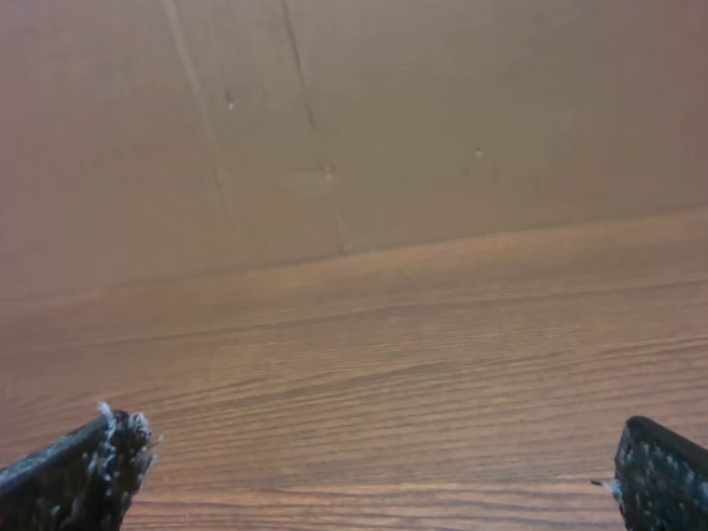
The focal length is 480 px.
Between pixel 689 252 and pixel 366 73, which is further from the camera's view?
pixel 366 73

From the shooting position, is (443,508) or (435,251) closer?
(443,508)

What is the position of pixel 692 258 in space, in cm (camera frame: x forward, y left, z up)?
(45.7, -34.2, 0.6)

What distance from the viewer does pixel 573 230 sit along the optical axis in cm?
57.6

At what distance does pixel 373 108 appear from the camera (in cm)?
57.6

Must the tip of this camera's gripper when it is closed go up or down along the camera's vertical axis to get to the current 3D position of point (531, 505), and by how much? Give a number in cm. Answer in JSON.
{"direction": "down", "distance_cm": 10.5}

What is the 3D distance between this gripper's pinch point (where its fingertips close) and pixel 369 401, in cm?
30.0

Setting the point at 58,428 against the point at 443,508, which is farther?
the point at 58,428

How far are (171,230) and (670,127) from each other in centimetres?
65.6

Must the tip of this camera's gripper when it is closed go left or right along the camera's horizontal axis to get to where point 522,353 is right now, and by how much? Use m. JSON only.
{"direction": "right", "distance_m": 0.135}

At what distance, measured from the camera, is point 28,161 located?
0.689m

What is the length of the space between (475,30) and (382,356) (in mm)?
370

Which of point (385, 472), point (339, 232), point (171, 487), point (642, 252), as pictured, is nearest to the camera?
point (385, 472)

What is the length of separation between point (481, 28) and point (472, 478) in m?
0.459

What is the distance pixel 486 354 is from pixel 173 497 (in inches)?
10.28

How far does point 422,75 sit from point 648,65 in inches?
9.80

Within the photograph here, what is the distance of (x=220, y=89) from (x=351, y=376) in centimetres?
39.7

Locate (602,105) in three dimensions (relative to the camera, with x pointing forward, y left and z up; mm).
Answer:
(528, -286, 184)

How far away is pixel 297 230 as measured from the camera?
664 mm

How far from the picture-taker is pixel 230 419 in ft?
1.331

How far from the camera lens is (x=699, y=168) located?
1.762 ft

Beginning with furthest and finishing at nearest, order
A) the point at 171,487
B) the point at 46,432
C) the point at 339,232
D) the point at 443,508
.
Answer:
the point at 339,232 → the point at 46,432 → the point at 171,487 → the point at 443,508

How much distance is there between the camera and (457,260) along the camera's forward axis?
1.876 ft

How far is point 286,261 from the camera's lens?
2.257 feet

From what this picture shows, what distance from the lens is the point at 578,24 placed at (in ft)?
1.632

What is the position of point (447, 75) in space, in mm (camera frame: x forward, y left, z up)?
(545, -109, 219)

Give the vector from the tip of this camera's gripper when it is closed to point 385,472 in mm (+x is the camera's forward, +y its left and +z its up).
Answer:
(223, -15, -104)
